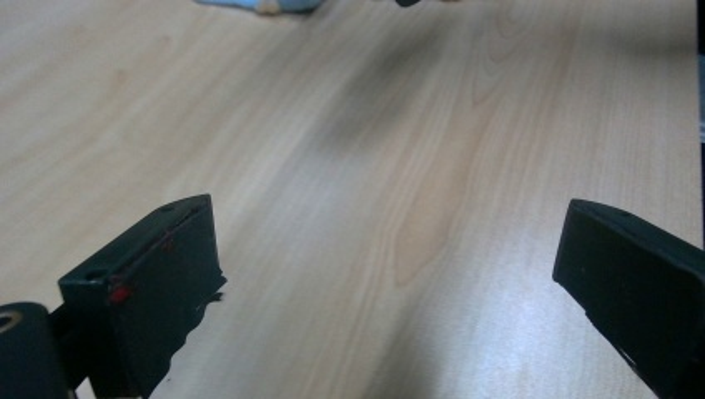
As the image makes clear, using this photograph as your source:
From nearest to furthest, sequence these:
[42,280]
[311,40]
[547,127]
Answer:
[42,280]
[547,127]
[311,40]

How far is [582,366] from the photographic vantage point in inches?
5.78

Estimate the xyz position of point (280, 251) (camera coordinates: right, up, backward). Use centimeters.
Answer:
(-3.5, -2.5, -17.3)

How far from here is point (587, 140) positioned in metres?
0.211

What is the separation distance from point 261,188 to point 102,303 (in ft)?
0.472

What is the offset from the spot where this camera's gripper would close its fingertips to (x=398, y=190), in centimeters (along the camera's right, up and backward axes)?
(1.5, 1.3, -7.8)

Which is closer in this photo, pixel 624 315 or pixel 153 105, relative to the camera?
pixel 624 315

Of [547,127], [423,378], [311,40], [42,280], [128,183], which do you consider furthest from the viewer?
[311,40]

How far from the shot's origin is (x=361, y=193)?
190 mm

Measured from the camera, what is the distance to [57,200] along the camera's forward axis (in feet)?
0.617

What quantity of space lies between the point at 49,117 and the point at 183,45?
0.314 ft

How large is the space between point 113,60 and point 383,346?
0.258 m

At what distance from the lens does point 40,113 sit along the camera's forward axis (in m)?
0.221

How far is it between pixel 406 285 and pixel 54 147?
0.701 feet

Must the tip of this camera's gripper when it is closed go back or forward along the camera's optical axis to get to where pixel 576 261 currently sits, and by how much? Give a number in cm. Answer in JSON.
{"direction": "back", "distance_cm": 2.8}

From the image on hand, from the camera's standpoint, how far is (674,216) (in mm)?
184

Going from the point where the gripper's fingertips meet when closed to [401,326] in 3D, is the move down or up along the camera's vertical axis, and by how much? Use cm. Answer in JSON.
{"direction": "down", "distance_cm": 4.7}

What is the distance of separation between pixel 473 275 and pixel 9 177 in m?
0.250

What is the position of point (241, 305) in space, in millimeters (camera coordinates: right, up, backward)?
(-49, -47, -160)

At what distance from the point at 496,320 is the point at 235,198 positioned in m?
0.139

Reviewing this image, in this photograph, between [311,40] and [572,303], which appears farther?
[311,40]

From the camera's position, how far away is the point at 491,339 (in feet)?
0.499

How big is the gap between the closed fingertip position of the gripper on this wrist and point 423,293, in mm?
64

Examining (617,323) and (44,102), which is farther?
(44,102)

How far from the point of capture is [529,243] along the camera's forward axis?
176 millimetres

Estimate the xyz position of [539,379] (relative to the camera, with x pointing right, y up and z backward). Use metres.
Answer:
(0.075, -0.072, -0.144)

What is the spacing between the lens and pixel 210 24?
0.884ft
